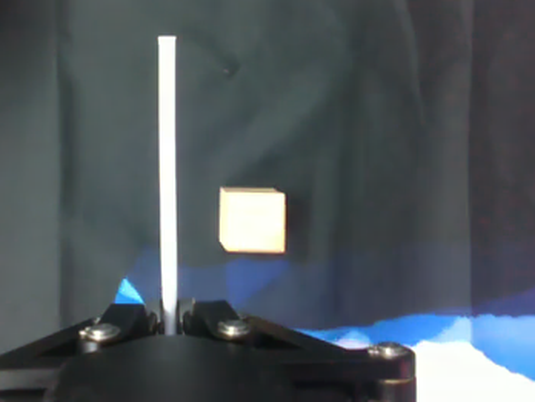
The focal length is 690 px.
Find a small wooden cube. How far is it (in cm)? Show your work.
Pixel: (254, 207)
Opposite edges: (220, 221), (285, 221)
Size in the image = 285 − 220 = 65 px
Real size ≈ 3.3 cm
Distance = focal length × real size ÷ size in the image = 690 × 3.3 ÷ 65 = 35.0 cm
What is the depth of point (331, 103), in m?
0.39
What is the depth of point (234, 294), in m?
0.38
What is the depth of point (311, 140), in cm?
38.3
